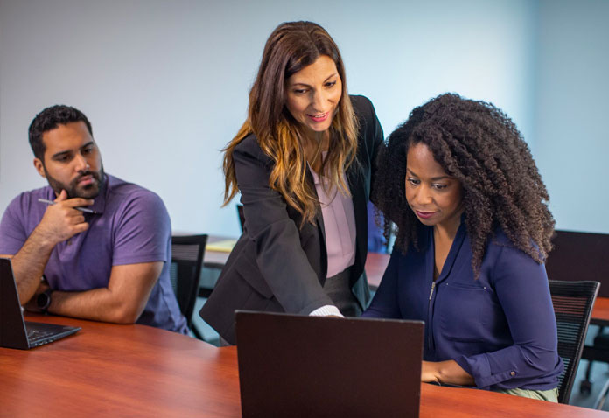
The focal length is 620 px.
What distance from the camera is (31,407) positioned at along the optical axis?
1251 millimetres

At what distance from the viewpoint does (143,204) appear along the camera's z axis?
2.12 metres

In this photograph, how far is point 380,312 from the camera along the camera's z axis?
170 centimetres

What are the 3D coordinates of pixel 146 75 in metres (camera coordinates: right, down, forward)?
(-1.00, -0.85, 3.91)

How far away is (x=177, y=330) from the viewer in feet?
7.38

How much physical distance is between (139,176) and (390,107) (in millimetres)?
2149

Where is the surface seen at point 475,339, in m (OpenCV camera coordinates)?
(0.41, 0.31, 1.48)

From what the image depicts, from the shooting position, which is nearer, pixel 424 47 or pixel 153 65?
pixel 153 65

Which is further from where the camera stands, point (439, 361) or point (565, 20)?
point (565, 20)

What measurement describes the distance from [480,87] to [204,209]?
2867 millimetres

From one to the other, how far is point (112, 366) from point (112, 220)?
2.37ft

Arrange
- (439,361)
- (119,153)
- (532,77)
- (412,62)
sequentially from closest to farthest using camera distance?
(439,361) < (119,153) < (412,62) < (532,77)

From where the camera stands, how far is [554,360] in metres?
1.40

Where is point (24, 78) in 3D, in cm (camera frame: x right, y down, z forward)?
(-153, -71, 336)

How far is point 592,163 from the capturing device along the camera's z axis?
18.7ft

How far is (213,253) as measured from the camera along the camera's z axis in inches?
132

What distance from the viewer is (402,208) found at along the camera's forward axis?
1.68 m

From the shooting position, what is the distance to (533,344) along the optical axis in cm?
137

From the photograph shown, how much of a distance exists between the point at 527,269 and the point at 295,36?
0.77 meters

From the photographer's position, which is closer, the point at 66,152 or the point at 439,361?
the point at 439,361

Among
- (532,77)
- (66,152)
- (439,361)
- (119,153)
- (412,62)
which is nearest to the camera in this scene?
(439,361)

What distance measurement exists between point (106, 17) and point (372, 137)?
97.0 inches

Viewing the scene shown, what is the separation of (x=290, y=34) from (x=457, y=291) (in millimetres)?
747
